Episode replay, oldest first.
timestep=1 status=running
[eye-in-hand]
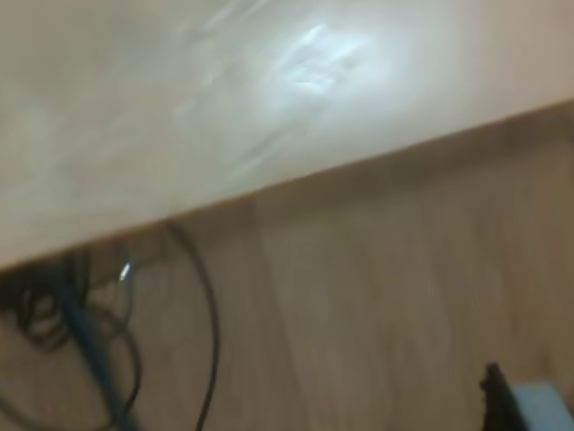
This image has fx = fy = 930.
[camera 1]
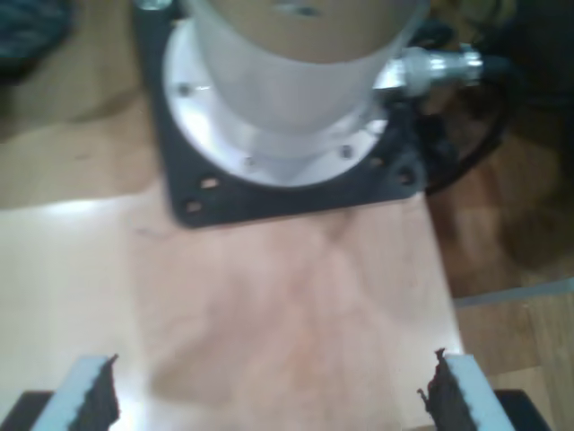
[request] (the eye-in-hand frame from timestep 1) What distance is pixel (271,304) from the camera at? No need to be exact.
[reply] The depth is 37 inches.
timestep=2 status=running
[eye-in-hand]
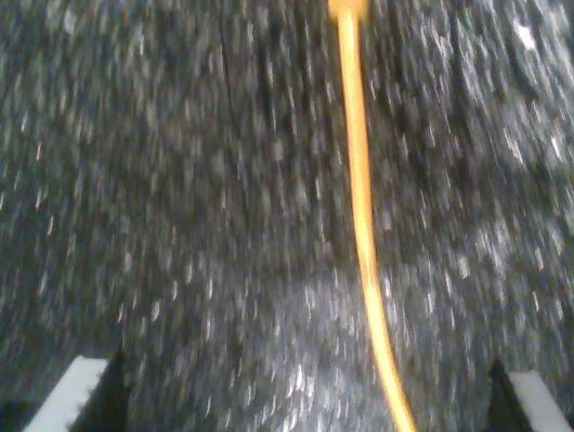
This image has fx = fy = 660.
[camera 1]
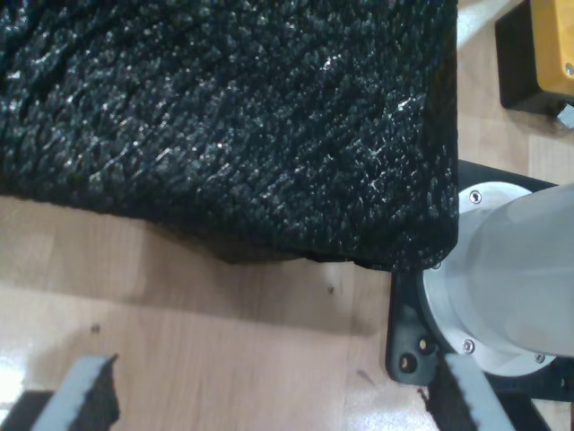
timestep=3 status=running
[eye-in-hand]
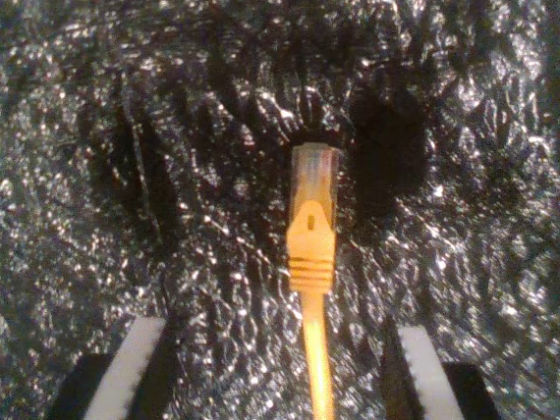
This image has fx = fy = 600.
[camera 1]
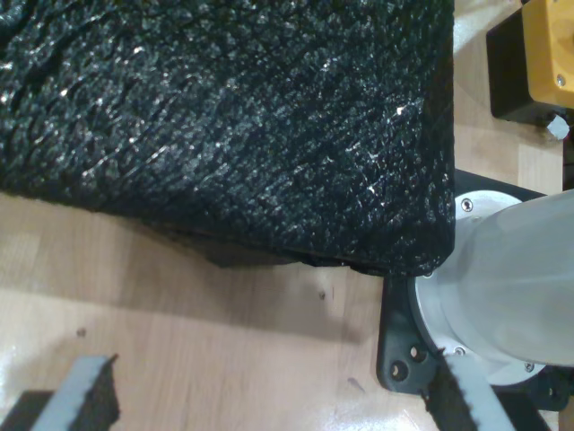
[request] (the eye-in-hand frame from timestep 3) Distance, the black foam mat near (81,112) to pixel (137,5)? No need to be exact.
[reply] ~1 inch
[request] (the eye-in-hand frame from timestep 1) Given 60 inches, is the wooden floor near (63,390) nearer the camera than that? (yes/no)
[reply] Yes
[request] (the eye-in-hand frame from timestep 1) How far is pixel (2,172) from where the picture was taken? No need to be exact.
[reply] It's roughly 14 inches from the lens.
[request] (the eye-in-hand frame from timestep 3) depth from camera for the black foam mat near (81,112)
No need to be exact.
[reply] That's 6 inches.
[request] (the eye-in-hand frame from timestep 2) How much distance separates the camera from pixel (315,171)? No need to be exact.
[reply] Roughly 9 inches.
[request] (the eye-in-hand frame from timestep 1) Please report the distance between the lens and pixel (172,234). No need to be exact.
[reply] Around 37 inches.
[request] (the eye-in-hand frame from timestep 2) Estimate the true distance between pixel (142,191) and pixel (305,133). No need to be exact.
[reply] It's about 2 inches.
